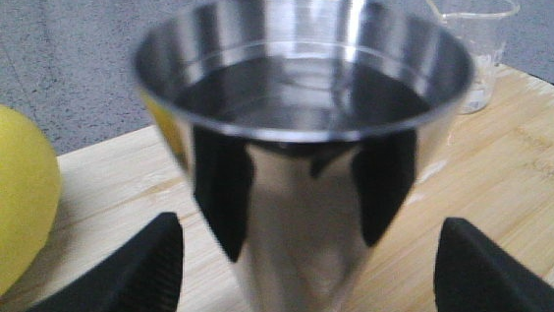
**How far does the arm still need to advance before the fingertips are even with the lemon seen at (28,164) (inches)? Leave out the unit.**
1.7

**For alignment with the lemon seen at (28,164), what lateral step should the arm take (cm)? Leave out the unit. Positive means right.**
-8.9

